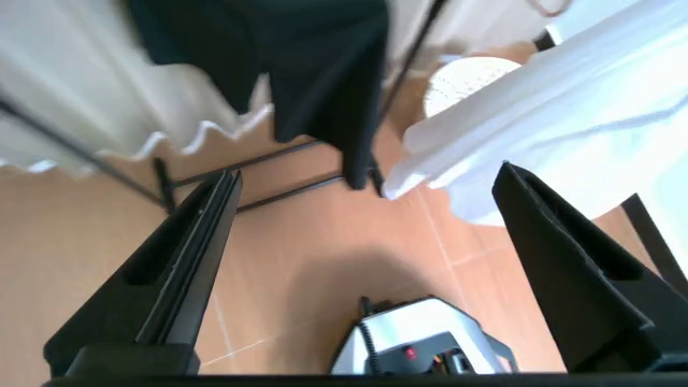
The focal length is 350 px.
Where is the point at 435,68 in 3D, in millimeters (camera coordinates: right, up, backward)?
(415, 535, -1505)

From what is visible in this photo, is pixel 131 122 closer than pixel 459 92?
Yes

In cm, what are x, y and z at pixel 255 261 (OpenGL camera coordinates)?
(-29.3, -24.1, -121.6)

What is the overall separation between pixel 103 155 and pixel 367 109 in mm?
1152

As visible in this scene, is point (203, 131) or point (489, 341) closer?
point (489, 341)

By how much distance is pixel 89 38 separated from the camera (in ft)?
2.329

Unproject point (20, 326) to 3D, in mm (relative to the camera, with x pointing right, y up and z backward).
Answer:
(-996, -421, -1089)

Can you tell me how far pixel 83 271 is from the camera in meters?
1.153

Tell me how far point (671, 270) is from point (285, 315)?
4.896ft

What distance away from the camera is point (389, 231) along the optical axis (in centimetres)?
129.1

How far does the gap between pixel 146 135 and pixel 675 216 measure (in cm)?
193.0

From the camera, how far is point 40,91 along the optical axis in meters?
0.834

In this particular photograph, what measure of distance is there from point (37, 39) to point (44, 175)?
749 mm

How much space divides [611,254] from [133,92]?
1027 millimetres

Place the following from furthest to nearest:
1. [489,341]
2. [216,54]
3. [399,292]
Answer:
[399,292] → [489,341] → [216,54]

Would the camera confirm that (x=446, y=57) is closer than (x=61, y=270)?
No

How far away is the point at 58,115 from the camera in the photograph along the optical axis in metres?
0.951

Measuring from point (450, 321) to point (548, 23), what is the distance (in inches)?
51.92

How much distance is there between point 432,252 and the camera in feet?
4.224

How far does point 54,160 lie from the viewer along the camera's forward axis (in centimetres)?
114.8

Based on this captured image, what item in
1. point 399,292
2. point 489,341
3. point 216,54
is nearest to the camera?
point 216,54

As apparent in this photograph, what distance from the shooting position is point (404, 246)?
128.3cm

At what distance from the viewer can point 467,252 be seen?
130.3 centimetres
